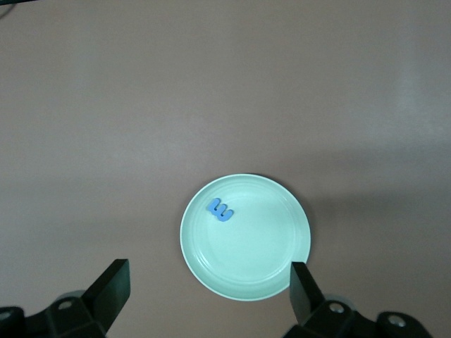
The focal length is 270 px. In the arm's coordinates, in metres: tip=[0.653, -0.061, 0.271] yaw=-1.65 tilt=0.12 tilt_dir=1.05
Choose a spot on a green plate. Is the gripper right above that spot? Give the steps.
Green plate: at (260, 254)
Where the gripper would land: (241, 204)
Error right in the image: about 0.029 m
Error up in the image: about -0.081 m
Image right, in the arm's axes = (cos(yaw), sin(yaw)) = (cos(-1.65), sin(-1.65)) = (-0.079, -0.997)
Image up, in the arm's axes = (-sin(yaw), cos(yaw)) = (0.997, -0.079)
Move = error right * image right + error up * image up = 0.029 * (-0.079, -0.997) + (-0.081) * (0.997, -0.079) = (-0.083, -0.023) m
New position = tip + move = (0.653, -0.061) + (-0.083, -0.023) = (0.570, -0.084) m
Length of the move = sqrt((-0.083)^2 + (-0.023)^2) = 0.086 m
Lined up (within 0.02 m)? 0.086 >= 0.02, so no
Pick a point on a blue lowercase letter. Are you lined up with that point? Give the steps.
Blue lowercase letter: at (220, 209)
Where the gripper would land: (241, 204)
Error right in the image: about -0.034 m
Error up in the image: about -0.007 m
Image right, in the arm's axes = (cos(yaw), sin(yaw)) = (cos(-1.65), sin(-1.65)) = (-0.079, -0.997)
Image up, in the arm's axes = (-sin(yaw), cos(yaw)) = (0.997, -0.079)
Move = error right * image right + error up * image up = -0.034 * (-0.079, -0.997) + (-0.007) * (0.997, -0.079) = (-0.004, 0.034) m
New position = tip + move = (0.653, -0.061) + (-0.004, 0.034) = (0.649, -0.027) m
Length of the move = sqrt((-0.004)^2 + 0.034^2) = 0.034 m
Lined up (within 0.02 m)? 0.034 >= 0.02, so no
